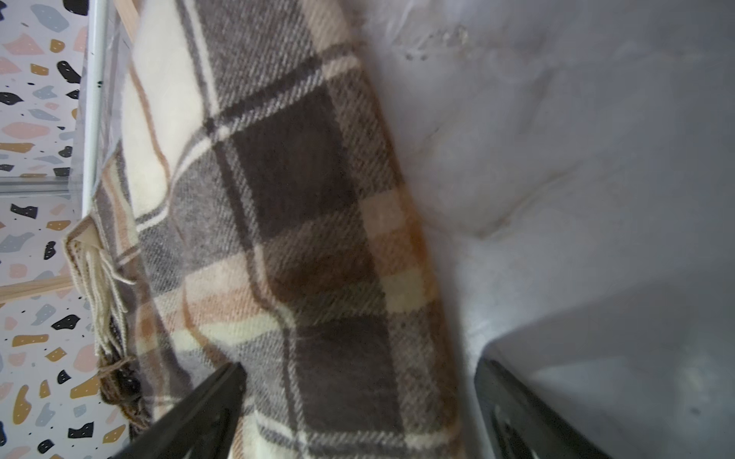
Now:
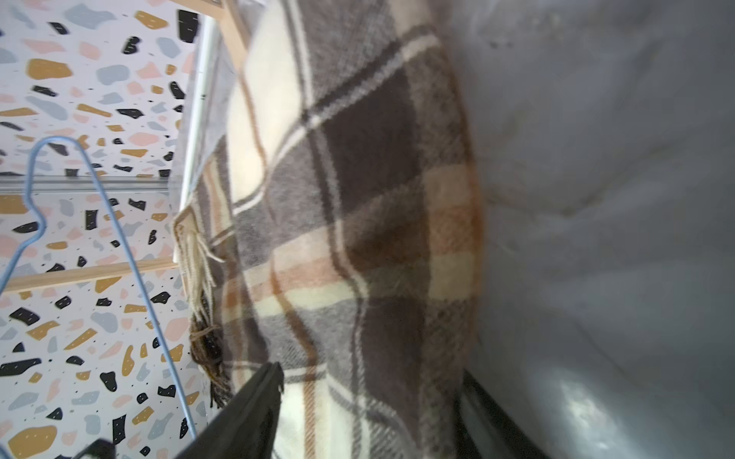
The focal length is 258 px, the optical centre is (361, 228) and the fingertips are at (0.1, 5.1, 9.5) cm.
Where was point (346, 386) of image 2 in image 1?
[282, 422]
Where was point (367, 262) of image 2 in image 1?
[291, 293]
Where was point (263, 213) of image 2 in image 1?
[172, 231]
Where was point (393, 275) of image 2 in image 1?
[325, 301]
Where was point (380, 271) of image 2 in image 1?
[308, 300]
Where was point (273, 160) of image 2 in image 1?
[175, 172]
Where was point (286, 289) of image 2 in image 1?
[199, 323]
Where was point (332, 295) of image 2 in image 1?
[253, 329]
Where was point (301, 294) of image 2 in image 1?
[217, 329]
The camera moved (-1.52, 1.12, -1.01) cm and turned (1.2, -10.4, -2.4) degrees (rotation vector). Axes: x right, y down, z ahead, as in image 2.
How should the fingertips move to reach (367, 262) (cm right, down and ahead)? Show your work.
Match in image 1: (291, 293)
Lens distortion: small
Without the rotation = (291, 293) rotated by (-1.2, 10.4, 2.4) degrees = (337, 295)
Parallax in y = 295 - 262 = 33 px
Pixels from centre = 295 - 228 = 67 px
Depth = (focal length * move down - pixels from centre * move ahead) / parallax = (258 * 1.12 - 67 * (-1.01)) / 33 = (288.96 - (-67.67)) / 33 = 356.63 / 33 = 10.8 cm
Right of the camera = (x - centre x) * depth / focal length = (367 - 361) * 10.8 / 258 = 0.3 cm
Down from the camera = (y - centre y) * depth / focal length = (262 - 228) * 10.8 / 258 = 1.4 cm
Offset = (right, down, depth) - fingertips = (0.3, 1.4, 10.8) - (0.1, 5.1, 9.5) = (0.2, -3.7, 1.3) cm
Would the fingertips close on that exact spot? no
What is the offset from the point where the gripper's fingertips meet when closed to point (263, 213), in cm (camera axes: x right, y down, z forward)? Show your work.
Match in image 1: (172, 231)
Lens distortion: small
Without the rotation = (172, 231) rotated by (-1.2, 10.4, 2.4) degrees = (236, 230)
Parallax in x = 236 - 263 = -27 px
Pixels from centre = 236 - 361 = -125 px
Depth = (focal length * move right - pixels from centre * move ahead) / parallax = (258 * (-1.52) - (-125) * (-1.01)) / (-27) = (-392.16 - 126.25) / (-27) = -518.41 / (-27) = 19.2 cm
Right of the camera = (x - centre x) * depth / focal length = (263 - 361) * 19.2 / 258 = -7.3 cm
Down from the camera = (y - centre y) * depth / focal length = (213 - 228) * 19.2 / 258 = -1.1 cm
Offset = (right, down, depth) - fingertips = (-7.3, -1.1, 19.2) - (0.1, 5.1, 9.5) = (-7.4, -6.2, 9.7) cm
Would the fingertips close on that exact spot? no
